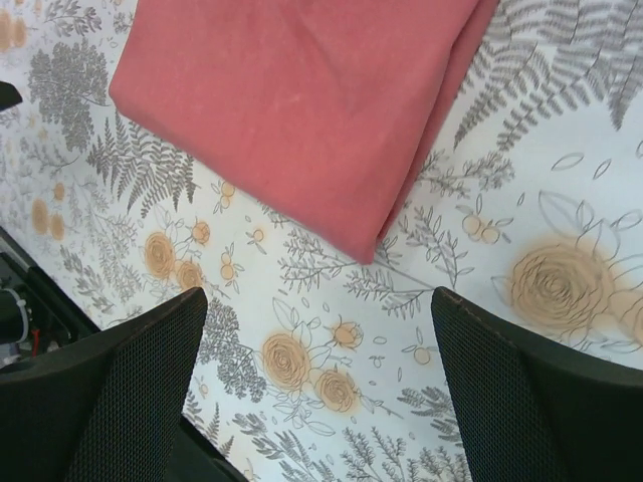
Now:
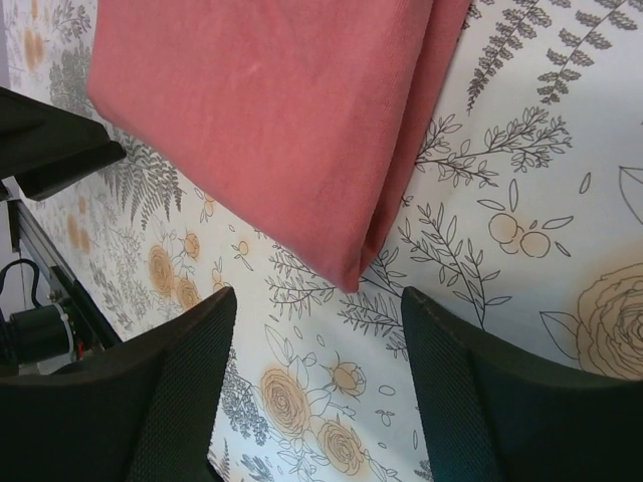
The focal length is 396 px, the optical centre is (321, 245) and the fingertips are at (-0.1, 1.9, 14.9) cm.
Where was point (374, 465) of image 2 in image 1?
[364, 400]
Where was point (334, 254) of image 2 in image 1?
[360, 238]
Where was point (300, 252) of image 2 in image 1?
[331, 236]
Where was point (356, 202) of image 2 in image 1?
[381, 202]
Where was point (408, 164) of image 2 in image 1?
[411, 179]
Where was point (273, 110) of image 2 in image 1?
[314, 132]
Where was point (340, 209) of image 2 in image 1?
[369, 206]
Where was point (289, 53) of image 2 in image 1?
[331, 93]
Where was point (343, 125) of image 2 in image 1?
[377, 149]
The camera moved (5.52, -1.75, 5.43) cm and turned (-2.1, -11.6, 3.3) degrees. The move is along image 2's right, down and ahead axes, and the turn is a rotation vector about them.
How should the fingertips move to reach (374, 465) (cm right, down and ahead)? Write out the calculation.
Same point in image 1: (364, 400)
Lens distortion: small
With the camera's turn undone = (364, 400) rotated by (2.1, 11.6, -3.3) degrees = (456, 385)
Disparity in x = 456 - 374 = 82 px
Pixels from centre = 456 - 321 = 135 px
Depth = (focal length * move right - pixels from centre * move ahead) / disparity = (396 * 5.52 - 135 * 5.43) / 82 = (2185.92 - 733.05) / 82 = 1452.87 / 82 = 17.7 cm
Right of the camera = (x - centre x) * depth / focal length = (374 - 321) * 17.7 / 396 = 2.4 cm
Down from the camera = (y - centre y) * depth / focal length = (465 - 245) * 17.7 / 396 = 9.8 cm
From the fingertips = (right, down, depth) - fingertips = (2.4, 9.8, 17.7) - (-0.1, 1.9, 14.9) = (2.5, 7.9, 2.8) cm
Between the fingers? no
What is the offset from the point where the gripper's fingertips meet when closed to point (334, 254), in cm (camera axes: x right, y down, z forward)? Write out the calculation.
Same point in image 1: (360, 238)
Lens distortion: small
With the camera's turn undone = (360, 238) rotated by (2.1, 11.6, -3.3) degrees = (443, 218)
Disparity in x = 443 - 334 = 109 px
Pixels from centre = 443 - 321 = 122 px
Depth = (focal length * move right - pixels from centre * move ahead) / disparity = (396 * 5.52 - 122 * 5.43) / 109 = (2185.92 - 662.46) / 109 = 1523.46 / 109 = 14.0 cm
Right of the camera = (x - centre x) * depth / focal length = (334 - 321) * 14.0 / 396 = 0.5 cm
Down from the camera = (y - centre y) * depth / focal length = (254 - 245) * 14.0 / 396 = 0.3 cm
From the fingertips = (right, down, depth) - fingertips = (0.5, 0.3, 14.0) - (-0.1, 1.9, 14.9) = (0.6, -1.6, -0.9) cm
Between the fingers? maybe
